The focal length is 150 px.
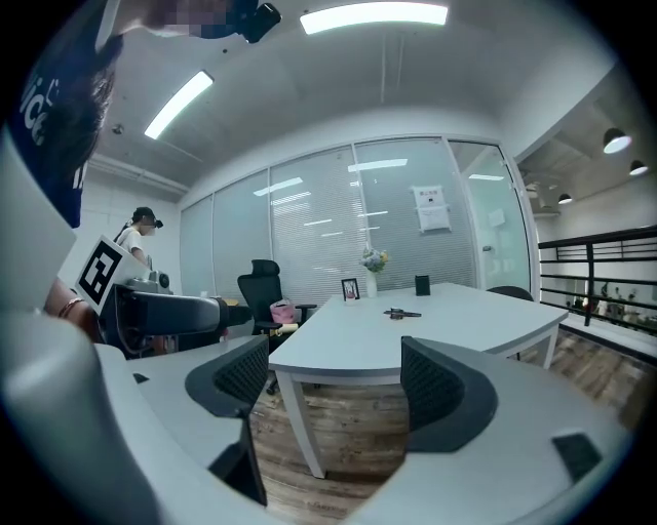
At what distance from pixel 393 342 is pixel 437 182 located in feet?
5.521

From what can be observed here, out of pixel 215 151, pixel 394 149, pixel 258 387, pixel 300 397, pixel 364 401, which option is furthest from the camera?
pixel 215 151

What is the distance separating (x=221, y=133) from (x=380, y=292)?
3425 mm

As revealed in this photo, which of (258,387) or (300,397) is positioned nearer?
(258,387)

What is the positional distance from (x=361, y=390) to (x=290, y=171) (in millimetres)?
2319

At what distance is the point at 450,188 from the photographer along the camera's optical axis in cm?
127.8

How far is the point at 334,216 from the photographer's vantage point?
1553mm

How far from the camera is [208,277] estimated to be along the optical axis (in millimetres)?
1982

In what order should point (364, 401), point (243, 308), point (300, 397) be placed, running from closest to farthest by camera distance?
1. point (243, 308)
2. point (300, 397)
3. point (364, 401)

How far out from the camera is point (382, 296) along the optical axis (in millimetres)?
1023

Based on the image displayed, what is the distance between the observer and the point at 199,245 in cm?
204.7

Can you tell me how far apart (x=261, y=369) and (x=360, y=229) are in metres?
1.508

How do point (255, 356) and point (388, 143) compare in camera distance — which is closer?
point (255, 356)

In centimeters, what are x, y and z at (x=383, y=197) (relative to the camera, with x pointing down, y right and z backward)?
(-65.8, 53.6, -144.4)

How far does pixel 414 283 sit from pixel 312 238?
1.109 m

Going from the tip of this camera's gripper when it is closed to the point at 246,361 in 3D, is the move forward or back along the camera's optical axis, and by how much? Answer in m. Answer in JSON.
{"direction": "back", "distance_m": 0.041}

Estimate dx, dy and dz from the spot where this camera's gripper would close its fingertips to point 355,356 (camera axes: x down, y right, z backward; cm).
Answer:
(18.9, 7.4, -25.9)

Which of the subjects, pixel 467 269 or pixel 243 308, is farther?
pixel 467 269

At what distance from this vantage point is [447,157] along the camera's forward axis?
127.1 cm

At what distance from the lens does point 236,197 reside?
6.131 feet

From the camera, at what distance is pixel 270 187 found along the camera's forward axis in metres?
1.741

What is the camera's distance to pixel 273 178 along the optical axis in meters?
1.735

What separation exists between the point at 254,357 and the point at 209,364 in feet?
0.087

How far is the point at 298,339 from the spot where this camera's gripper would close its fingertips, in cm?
45.7

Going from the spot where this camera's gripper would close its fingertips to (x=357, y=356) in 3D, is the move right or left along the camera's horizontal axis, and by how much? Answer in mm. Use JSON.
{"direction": "right", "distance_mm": 79}

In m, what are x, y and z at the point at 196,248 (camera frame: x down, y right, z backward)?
(-0.234, -2.162, -2.069)

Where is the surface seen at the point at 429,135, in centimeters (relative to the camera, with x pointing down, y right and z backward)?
(-143.6, 112.4, -127.9)
